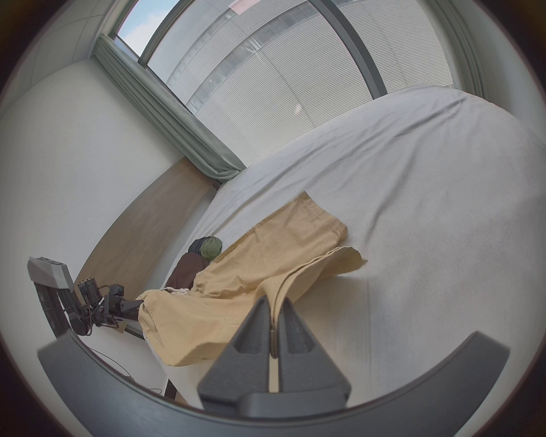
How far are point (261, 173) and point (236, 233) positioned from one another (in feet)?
1.621

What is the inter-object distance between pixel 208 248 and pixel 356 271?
0.543m

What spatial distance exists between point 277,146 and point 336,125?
0.596 meters

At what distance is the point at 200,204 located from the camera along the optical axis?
1.273m

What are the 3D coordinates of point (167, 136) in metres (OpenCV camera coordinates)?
(-0.954, -0.745, 1.055)

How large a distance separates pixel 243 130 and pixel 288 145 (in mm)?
463

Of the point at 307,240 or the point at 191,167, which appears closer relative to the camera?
the point at 307,240

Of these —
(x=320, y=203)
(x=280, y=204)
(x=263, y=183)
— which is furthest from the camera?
(x=263, y=183)

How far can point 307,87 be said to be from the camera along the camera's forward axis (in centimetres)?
85.5

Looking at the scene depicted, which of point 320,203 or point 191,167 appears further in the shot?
point 191,167

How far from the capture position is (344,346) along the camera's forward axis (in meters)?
0.157

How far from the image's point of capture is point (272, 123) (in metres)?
1.094

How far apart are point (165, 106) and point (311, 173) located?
4.490 feet

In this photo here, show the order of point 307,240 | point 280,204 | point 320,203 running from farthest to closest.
point 280,204, point 320,203, point 307,240

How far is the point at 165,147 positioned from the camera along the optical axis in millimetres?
1118

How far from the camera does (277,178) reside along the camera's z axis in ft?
2.218

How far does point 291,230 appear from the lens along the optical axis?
38.6 cm

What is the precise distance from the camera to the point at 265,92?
92.7 cm

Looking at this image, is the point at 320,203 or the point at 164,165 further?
the point at 164,165

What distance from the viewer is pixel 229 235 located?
614mm

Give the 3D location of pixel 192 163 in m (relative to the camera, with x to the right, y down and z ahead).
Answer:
(-0.774, -0.528, 1.271)

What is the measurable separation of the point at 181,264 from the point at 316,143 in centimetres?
88.7

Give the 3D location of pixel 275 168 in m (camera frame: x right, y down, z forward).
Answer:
(0.015, -0.285, 0.821)
